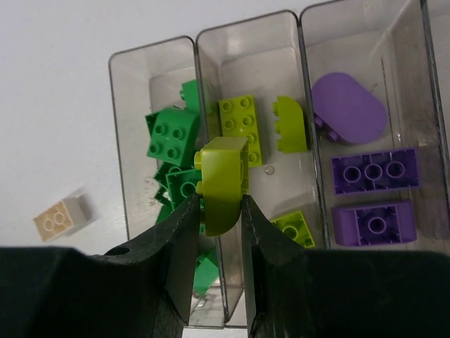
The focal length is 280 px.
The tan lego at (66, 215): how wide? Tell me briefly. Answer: About 1.2 in.
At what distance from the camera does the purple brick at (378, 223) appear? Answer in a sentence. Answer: It's about 8.7 in away.
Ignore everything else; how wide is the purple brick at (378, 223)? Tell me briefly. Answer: 1.3 in wide.
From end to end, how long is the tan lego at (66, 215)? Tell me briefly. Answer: 2.0 in.
